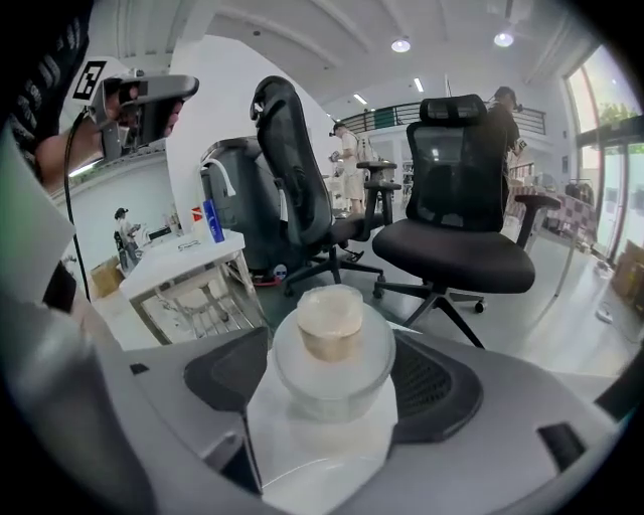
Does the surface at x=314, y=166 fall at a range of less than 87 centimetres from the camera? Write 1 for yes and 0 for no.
1
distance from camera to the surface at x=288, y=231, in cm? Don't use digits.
Seventy-four centimetres.
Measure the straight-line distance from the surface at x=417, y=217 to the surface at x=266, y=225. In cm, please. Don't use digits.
Ninety-five centimetres.
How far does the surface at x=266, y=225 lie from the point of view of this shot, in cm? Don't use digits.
One hundred one centimetres.
